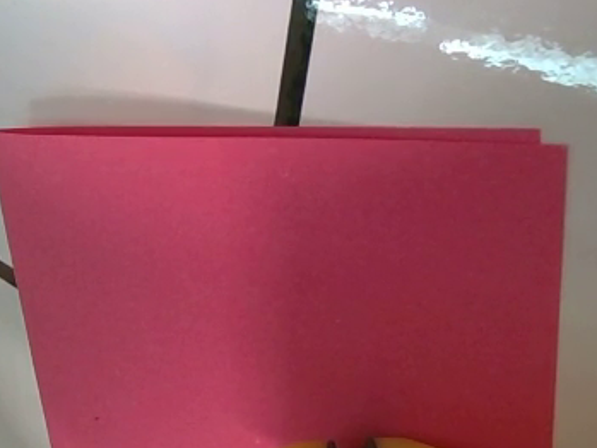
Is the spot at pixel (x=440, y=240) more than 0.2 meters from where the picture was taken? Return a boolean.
False
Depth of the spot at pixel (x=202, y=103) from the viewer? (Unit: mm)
From where the picture was taken, the spot at pixel (x=202, y=103) is about 97 millimeters away.
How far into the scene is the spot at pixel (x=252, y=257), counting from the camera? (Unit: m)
The camera is separated from the spot at pixel (x=252, y=257) by 0.091 meters.
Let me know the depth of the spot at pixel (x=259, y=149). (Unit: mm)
From the viewpoint of this photo, the spot at pixel (x=259, y=149) is 86 millimeters away.
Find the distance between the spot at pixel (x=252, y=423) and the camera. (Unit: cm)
The range from the camera to the spot at pixel (x=252, y=423) is 9.9 centimeters.
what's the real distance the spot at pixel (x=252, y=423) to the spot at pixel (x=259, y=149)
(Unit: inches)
The direct distance between the spot at pixel (x=252, y=423) and the spot at pixel (x=259, y=149) works out to 1.6 inches.
